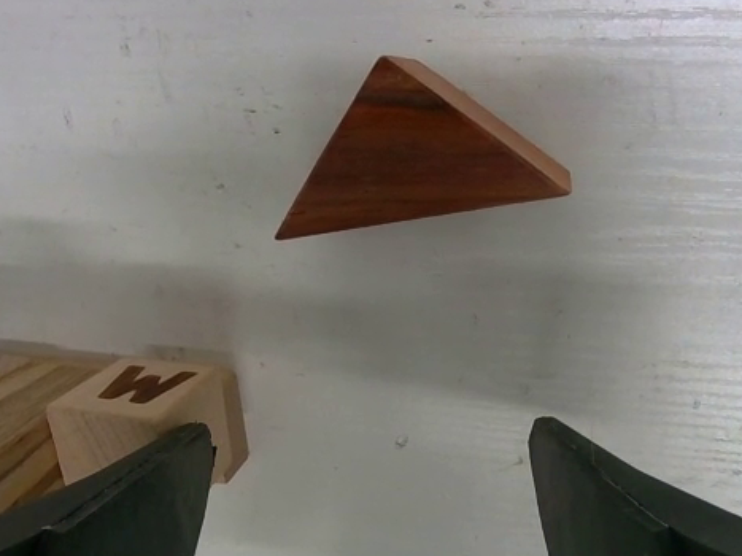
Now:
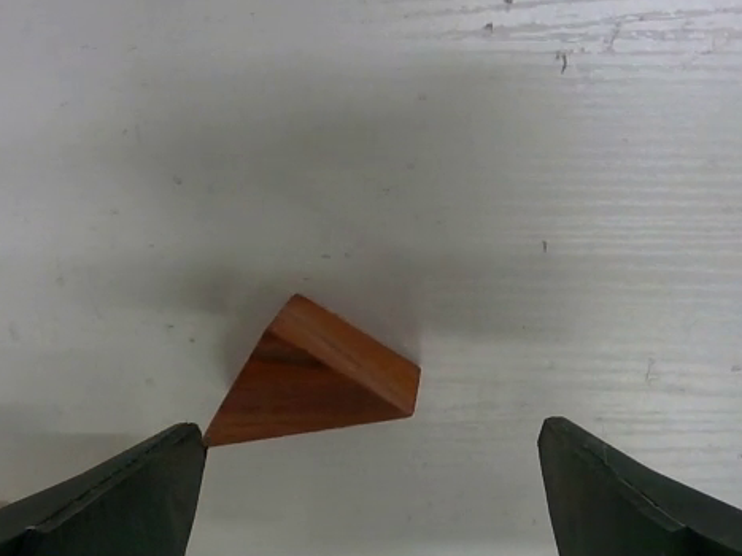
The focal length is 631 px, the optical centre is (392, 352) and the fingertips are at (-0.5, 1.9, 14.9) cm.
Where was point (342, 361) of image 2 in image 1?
[476, 118]
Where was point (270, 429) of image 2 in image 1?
[376, 210]
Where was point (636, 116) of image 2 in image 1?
out of view
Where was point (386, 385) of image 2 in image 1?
[533, 158]
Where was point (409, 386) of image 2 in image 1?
[558, 178]
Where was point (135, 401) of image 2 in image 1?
[202, 213]
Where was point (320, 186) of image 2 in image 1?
out of view
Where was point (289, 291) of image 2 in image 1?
[406, 53]
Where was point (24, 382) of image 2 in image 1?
[77, 188]
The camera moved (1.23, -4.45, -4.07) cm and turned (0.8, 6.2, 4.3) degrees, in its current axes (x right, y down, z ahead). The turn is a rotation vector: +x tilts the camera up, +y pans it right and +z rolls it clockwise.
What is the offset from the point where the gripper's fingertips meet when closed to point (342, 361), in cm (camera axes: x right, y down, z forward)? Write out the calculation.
Match in image 1: (476, 118)
Lens distortion: small
Corrected for the turn = (476, 118) rotated by (-0.8, -6.2, -4.3) degrees = (390, 127)
Parallax in y = 127 - 361 = -234 px
Pixels from centre = 127 - 352 = -225 px
Depth = (focal length × move down - pixels from centre × move ahead) / parallax = (631 × (-4.45) - (-225) × (-4.07)) / (-234) = (-2807.95 - 915.75) / (-234) = -3723.7 / (-234) = 15.9 cm
Right of the camera = (x - centre x) × depth / focal length = (342 - 392) × 15.9 / 631 = -1.3 cm
Down from the camera = (y - centre y) × depth / focal length = (361 - 352) × 15.9 / 631 = 0.2 cm
From the fingertips = (right, down, depth) - fingertips = (-1.3, 0.2, 15.9) - (-0.5, 1.9, 14.9) = (-0.8, -1.7, 1.0) cm
Would the fingertips close on that exact spot? no
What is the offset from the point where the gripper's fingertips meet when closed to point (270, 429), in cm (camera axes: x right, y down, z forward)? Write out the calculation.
Match in image 1: (376, 210)
Lens distortion: small
Corrected for the turn = (376, 210) rotated by (-0.8, -6.2, -4.3) degrees = (297, 222)
Parallax in y = 222 - 429 = -207 px
Pixels from centre = 222 - 352 = -130 px
Depth = (focal length × move down - pixels from centre × move ahead) / parallax = (631 × (-4.45) - (-130) × (-4.07)) / (-207) = (-2807.95 - 529.1) / (-207) = -3337.05 / (-207) = 16.1 cm
Right of the camera = (x - centre x) × depth / focal length = (270 - 392) × 16.1 / 631 = -3.1 cm
Down from the camera = (y - centre y) × depth / focal length = (429 - 352) × 16.1 / 631 = 2.0 cm
From the fingertips = (right, down, depth) - fingertips = (-3.1, 2.0, 16.1) - (-0.5, 1.9, 14.9) = (-2.6, 0.1, 1.2) cm
Would the fingertips close on that exact spot? maybe
